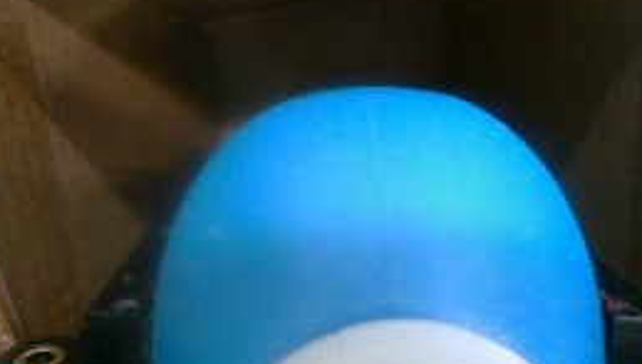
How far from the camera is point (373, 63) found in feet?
0.804

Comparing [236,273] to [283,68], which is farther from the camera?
[283,68]

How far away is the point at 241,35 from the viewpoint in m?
0.241

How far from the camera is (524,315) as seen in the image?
2.76 inches

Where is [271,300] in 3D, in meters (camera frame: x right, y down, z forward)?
(-0.006, 0.015, 0.068)

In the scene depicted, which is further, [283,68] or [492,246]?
[283,68]

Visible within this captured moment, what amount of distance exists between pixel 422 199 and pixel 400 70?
18.4 centimetres

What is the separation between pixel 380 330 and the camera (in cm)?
6.1

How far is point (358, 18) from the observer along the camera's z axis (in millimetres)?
241

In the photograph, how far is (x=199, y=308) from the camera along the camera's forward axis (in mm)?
71

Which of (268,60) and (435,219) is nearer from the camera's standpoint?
(435,219)

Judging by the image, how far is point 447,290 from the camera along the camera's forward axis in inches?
2.67

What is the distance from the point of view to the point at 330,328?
0.066 meters

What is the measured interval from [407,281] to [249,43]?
0.194m

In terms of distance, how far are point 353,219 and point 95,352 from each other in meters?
0.041

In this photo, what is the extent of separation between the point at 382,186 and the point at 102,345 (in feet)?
0.149

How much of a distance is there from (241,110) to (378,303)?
192 millimetres

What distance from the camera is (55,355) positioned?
0.224 feet

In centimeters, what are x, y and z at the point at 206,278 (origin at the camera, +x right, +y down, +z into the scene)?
(-1.5, 1.3, 7.1)

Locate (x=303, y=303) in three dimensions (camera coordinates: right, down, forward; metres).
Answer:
(-0.002, 0.015, 0.067)

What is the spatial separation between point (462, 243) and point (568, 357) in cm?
2.2
